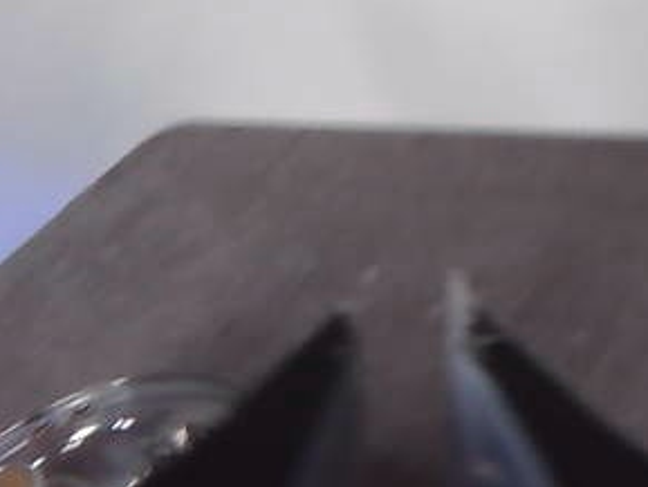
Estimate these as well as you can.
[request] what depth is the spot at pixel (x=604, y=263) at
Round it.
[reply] 71cm.
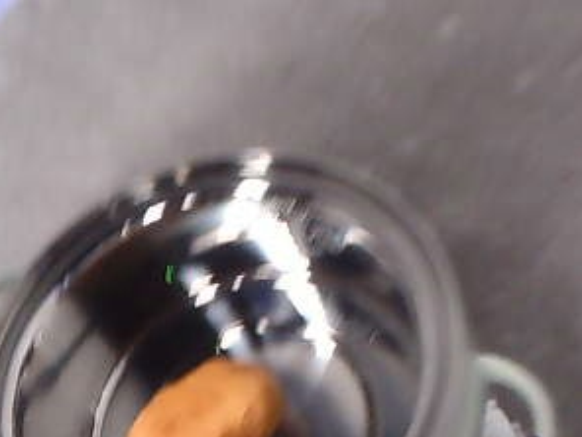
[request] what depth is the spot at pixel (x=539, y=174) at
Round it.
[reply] 57cm.
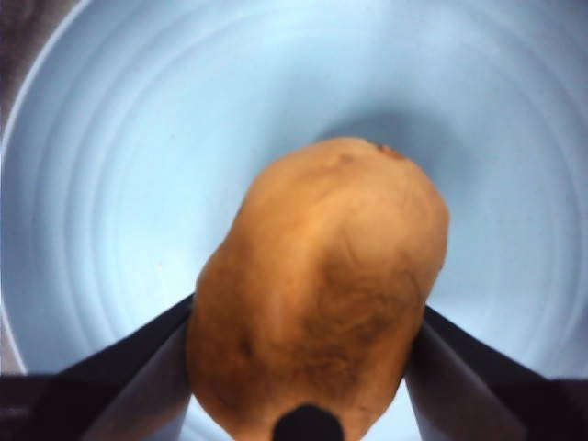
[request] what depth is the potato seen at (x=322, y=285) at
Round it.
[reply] 8cm.
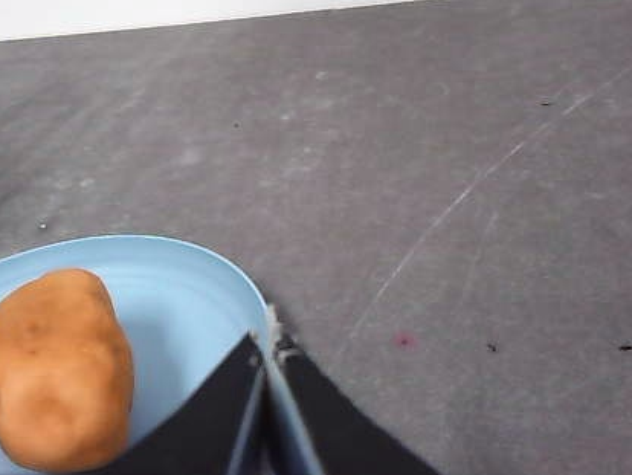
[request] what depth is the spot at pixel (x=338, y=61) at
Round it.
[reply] 61cm.
